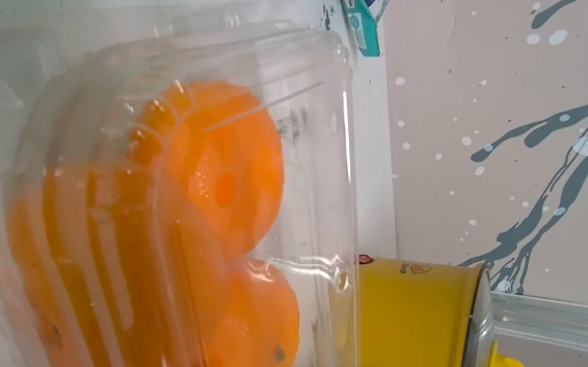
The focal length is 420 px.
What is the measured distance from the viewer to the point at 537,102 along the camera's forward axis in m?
0.504

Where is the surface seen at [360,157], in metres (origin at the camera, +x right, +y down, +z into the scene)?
(0.064, -0.022, 0.449)

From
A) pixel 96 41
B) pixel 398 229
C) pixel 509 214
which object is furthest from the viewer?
pixel 398 229

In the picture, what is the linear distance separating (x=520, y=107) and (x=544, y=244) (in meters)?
0.168

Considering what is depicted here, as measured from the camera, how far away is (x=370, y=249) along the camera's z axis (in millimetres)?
498

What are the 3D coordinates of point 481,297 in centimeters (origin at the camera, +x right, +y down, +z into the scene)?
(14.6, 8.6, 34.5)

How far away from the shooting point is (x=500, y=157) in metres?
0.541

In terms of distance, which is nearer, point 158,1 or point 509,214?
point 158,1

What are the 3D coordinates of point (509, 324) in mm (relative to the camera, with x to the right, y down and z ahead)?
(283, 179, 582)

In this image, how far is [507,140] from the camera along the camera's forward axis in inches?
20.90

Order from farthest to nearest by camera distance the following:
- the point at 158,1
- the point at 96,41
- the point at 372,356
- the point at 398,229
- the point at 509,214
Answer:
the point at 398,229 → the point at 509,214 → the point at 372,356 → the point at 158,1 → the point at 96,41

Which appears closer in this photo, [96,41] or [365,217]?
[96,41]

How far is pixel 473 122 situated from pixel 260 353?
1.452 feet

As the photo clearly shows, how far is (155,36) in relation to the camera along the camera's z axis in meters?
0.200

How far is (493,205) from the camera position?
0.566 metres

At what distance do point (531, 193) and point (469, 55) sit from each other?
0.171 meters

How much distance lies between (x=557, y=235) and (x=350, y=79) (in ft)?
1.091

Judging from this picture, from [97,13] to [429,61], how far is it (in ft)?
1.416

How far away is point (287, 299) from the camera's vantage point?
0.207 m

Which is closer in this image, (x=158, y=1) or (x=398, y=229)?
(x=158, y=1)

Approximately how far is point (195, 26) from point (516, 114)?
0.416 meters

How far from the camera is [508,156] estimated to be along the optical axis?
1.760ft

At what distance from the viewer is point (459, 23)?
504 mm
